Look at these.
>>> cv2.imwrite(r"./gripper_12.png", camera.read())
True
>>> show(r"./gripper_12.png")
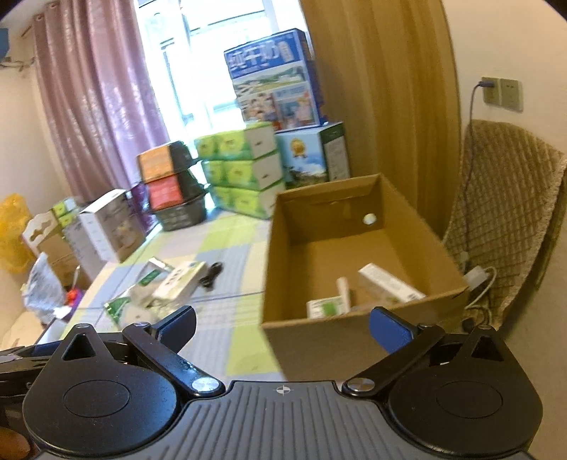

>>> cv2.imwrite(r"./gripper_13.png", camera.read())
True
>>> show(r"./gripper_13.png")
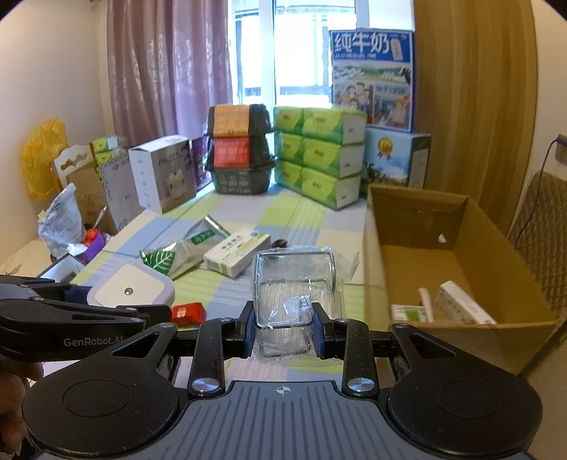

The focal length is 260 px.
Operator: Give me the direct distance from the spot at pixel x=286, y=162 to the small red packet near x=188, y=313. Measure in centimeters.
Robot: From the spot at pixel x=286, y=162 to the small red packet near x=188, y=313 it is 54.2cm.
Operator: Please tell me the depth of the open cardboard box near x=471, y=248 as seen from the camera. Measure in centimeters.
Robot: The depth of the open cardboard box near x=471, y=248 is 40.8cm.
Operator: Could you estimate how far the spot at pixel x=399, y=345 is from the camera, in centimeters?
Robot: Looking through the camera, the spot at pixel x=399, y=345 is about 7.6cm away.
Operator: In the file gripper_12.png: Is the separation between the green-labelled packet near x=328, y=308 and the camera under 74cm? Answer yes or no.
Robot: yes
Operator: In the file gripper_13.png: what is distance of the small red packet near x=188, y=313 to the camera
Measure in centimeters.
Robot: The scene depth at the small red packet near x=188, y=313 is 35.9cm.
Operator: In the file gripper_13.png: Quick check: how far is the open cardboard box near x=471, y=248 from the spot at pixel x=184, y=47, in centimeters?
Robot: The distance from the open cardboard box near x=471, y=248 to the spot at pixel x=184, y=47 is 182.6cm.
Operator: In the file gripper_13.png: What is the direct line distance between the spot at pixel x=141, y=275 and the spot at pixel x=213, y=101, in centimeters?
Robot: The 3D distance between the spot at pixel x=141, y=275 and the spot at pixel x=213, y=101 comes to 160.0cm.
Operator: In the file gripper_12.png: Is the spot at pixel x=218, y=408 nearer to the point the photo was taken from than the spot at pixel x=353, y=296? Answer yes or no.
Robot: yes
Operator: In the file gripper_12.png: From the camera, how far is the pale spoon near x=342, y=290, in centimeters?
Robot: The pale spoon near x=342, y=290 appears at a camera distance of 39.2cm.
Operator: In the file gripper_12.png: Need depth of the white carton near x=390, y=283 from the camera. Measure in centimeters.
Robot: The camera is separated from the white carton near x=390, y=283 by 37.2cm.
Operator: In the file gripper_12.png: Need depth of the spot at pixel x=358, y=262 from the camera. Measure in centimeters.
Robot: Looking through the camera, the spot at pixel x=358, y=262 is about 49.3cm away.
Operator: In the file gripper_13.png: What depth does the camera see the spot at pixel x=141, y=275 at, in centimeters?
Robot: Along the camera's viewing axis, the spot at pixel x=141, y=275 is 20.7cm out.
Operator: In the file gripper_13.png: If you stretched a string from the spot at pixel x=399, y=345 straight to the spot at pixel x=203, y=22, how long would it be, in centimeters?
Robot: The real-world distance between the spot at pixel x=399, y=345 and the spot at pixel x=203, y=22 is approximately 186.9cm.
